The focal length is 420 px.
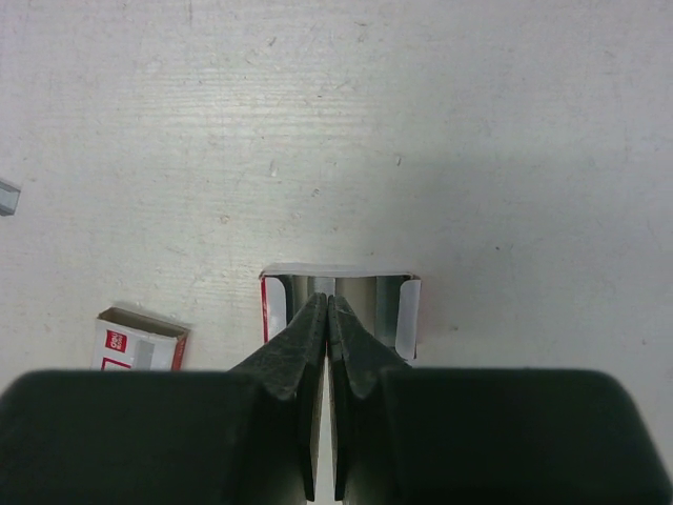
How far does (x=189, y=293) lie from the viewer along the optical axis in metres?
0.195

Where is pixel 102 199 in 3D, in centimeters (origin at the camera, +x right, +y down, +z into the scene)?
(-10.6, -2.4, 18.8)

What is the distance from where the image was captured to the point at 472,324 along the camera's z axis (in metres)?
0.190

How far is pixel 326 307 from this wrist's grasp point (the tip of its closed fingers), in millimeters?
9

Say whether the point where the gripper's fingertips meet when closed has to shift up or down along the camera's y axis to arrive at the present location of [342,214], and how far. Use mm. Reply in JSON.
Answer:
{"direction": "up", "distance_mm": 35}

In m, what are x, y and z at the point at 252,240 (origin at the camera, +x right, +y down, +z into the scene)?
(-0.037, -0.005, 0.188)

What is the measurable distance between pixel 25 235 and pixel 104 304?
49mm

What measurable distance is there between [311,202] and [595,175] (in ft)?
0.398

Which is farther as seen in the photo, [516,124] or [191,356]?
[191,356]

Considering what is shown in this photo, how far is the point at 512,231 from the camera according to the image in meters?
0.180

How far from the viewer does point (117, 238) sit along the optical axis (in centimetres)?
19.1

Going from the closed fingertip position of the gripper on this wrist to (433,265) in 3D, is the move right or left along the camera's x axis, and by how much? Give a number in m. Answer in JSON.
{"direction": "right", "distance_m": 0.047}

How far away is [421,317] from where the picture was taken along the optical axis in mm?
191

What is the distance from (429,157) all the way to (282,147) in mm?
63

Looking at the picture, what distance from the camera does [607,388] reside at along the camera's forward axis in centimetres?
3.3

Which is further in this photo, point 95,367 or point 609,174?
point 95,367

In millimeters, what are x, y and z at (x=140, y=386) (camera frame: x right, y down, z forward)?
(-16, 11, 33)

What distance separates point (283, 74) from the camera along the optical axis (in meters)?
0.172

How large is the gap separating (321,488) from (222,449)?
8.34 inches

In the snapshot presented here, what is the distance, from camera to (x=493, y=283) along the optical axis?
0.609 feet

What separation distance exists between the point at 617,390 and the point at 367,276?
0.496ft

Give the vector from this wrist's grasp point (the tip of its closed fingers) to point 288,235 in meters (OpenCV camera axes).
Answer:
(-0.018, -0.026, 0.037)

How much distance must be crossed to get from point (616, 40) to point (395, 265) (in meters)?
0.126

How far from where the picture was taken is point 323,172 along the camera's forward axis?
18.0 centimetres

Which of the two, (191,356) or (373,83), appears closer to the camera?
(373,83)
